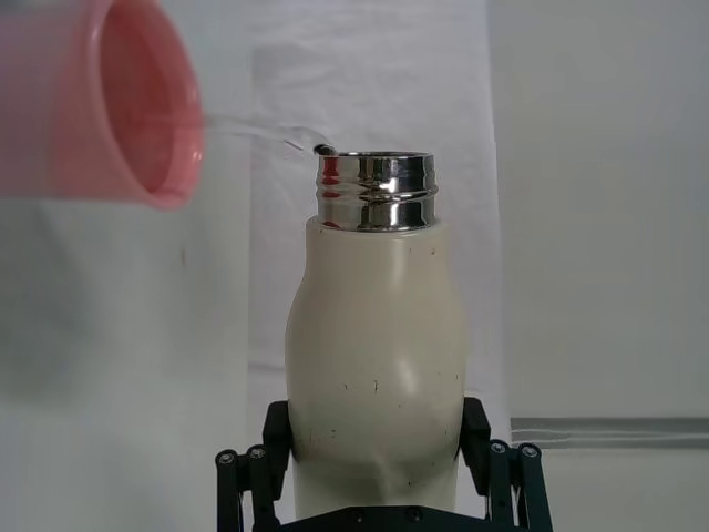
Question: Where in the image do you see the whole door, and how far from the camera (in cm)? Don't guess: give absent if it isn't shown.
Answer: absent

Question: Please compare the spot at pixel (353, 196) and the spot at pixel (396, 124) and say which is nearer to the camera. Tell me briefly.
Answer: The spot at pixel (353, 196), it seems.

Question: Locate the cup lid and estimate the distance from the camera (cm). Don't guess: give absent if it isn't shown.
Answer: absent

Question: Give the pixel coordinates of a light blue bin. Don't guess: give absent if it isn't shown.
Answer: absent

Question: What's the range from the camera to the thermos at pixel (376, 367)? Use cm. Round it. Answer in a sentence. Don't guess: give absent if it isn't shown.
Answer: The thermos at pixel (376, 367) sits about 13 centimeters away.

